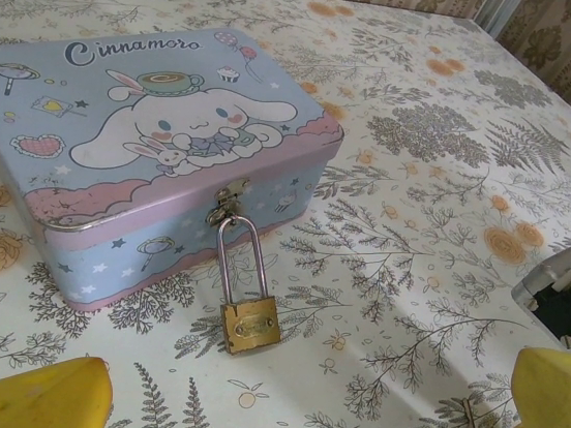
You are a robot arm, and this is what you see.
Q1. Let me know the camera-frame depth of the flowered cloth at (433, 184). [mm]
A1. About 368 millimeters

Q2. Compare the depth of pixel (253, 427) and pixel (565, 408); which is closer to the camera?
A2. Pixel (565, 408)

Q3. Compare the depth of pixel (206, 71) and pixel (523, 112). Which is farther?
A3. Pixel (523, 112)

